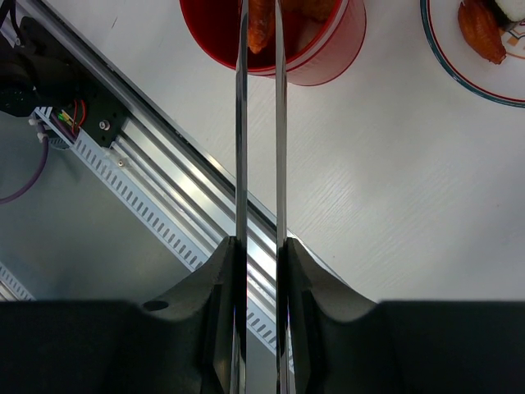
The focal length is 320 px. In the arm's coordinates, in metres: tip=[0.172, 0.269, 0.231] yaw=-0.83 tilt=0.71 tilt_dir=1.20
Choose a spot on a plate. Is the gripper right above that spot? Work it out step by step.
Plate: at (500, 84)
Going straight down, the gripper lands at: (337, 171)
Gap right in the picture ≈ 0.135 m
Gap up in the picture ≈ 0.082 m
Picture right, in the arm's axes = (cos(yaw), sin(yaw)) = (cos(-0.83), sin(-0.83)) = (0.675, -0.738)
Picture up, in the arm's axes = (-sin(yaw), cos(yaw)) = (0.738, 0.675)
Move = gap right * picture right + gap up * picture up = 0.135 * (0.675, -0.738) + 0.082 * (0.738, 0.675) = (0.152, -0.044) m
New position = tip + move = (0.172, 0.269) + (0.152, -0.044) = (0.324, 0.225) m
Length of the move = sqrt(0.152^2 + (-0.044)^2) = 0.158 m
Lined up (within 0.02 m)? 0.158 >= 0.02, so no
